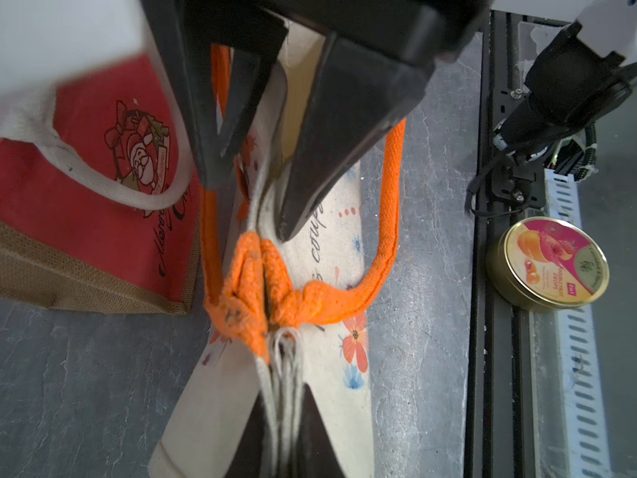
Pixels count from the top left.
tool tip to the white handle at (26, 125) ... 16.2 cm
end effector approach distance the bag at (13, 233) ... 6.3 cm
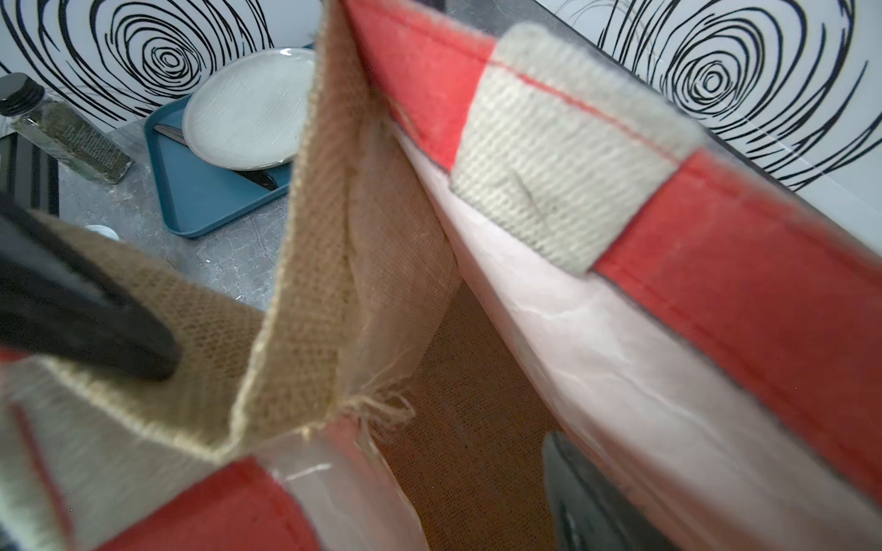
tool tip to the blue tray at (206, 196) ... 39.7 cm
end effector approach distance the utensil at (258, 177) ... 30.9 cm
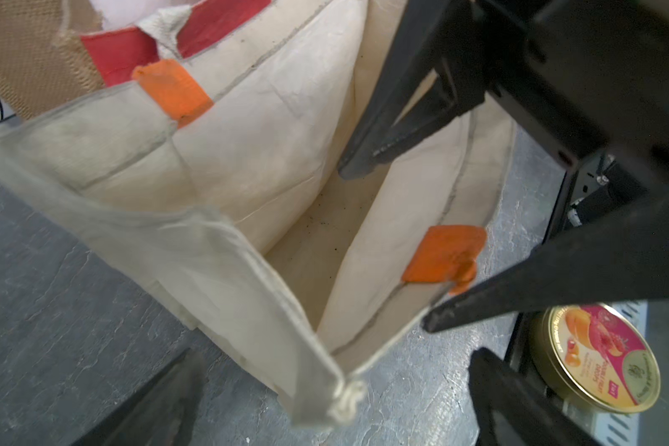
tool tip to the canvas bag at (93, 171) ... 11.9 cm
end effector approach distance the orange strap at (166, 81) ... 9.9 cm
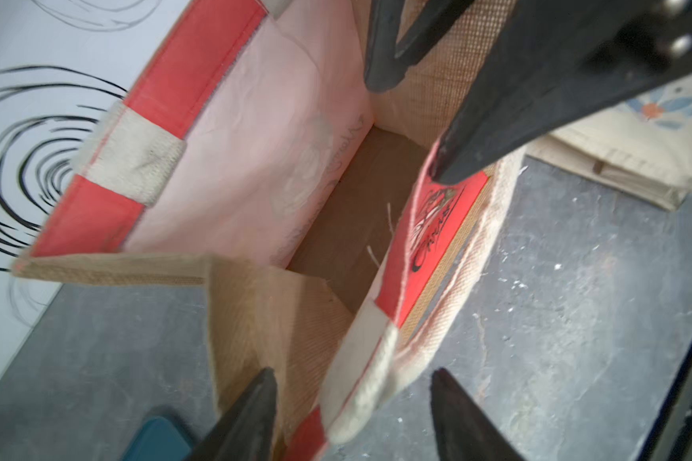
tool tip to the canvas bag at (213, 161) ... 14.8 cm
